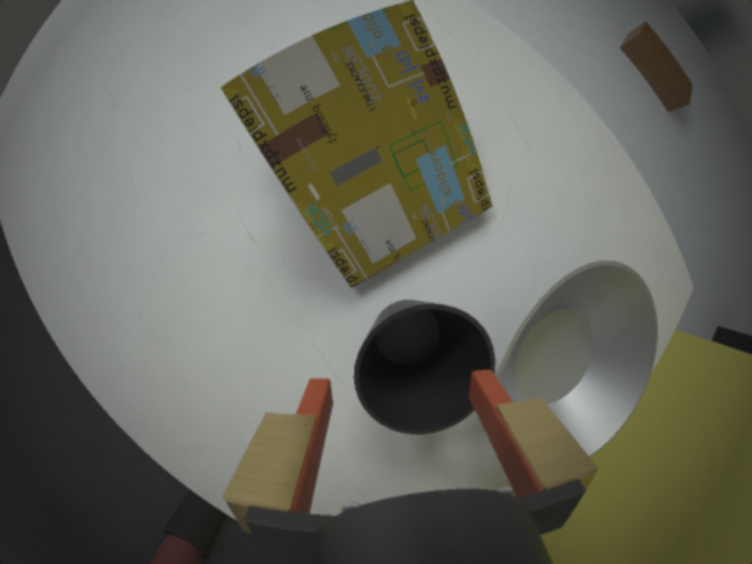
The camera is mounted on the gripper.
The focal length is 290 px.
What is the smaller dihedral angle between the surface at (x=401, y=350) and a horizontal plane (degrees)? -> 0
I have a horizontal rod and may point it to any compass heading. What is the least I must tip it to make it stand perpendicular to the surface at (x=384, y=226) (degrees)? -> 62
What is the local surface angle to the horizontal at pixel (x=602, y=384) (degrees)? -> 50
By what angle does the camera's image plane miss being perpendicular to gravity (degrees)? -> 7
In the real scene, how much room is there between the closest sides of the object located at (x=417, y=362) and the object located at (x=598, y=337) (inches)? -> 0.8
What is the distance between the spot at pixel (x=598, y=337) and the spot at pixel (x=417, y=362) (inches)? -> 8.0
